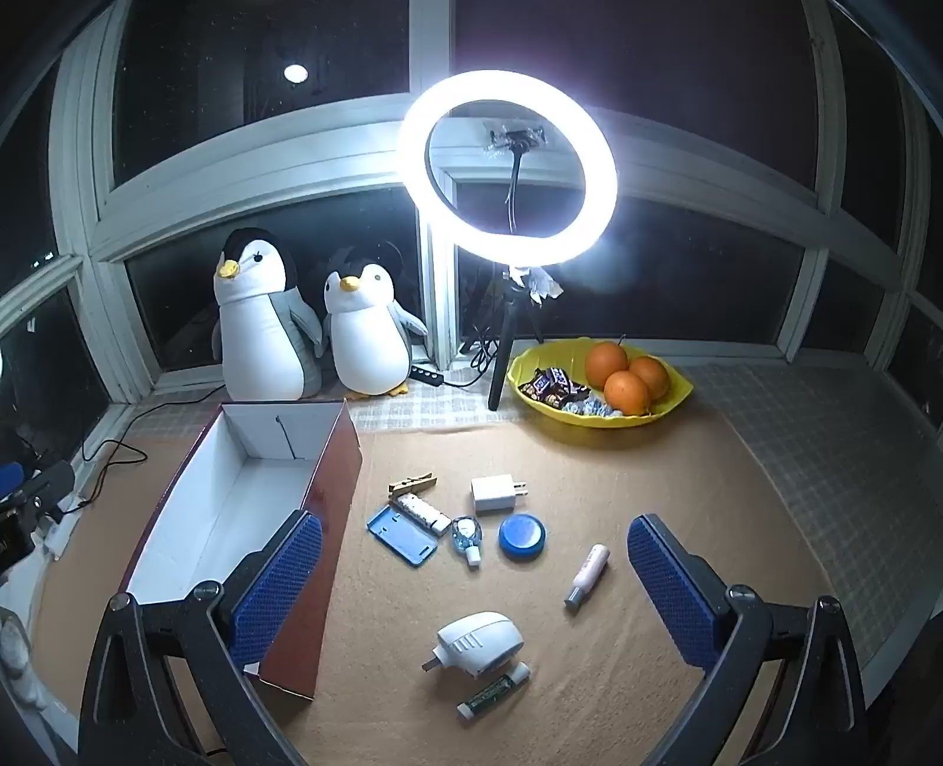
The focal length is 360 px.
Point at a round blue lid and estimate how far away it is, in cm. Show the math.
Location: (522, 537)
Edge pixels: (498, 538), (546, 538)
Span in pixels = 546 − 498 = 48 px
Real span ≈ 5.1 cm
Distance from the camera = focal length × real span / span in pixels = 360 × 5.1 / 48 = 38.2 cm
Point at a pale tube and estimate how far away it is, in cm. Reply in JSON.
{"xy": [587, 575], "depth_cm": 32.0}
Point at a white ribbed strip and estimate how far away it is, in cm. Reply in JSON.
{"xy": [420, 511], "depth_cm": 39.3}
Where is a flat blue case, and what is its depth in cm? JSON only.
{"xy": [402, 537], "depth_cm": 37.5}
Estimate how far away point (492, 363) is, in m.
0.652
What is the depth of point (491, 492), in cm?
40.1
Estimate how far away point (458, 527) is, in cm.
37.1
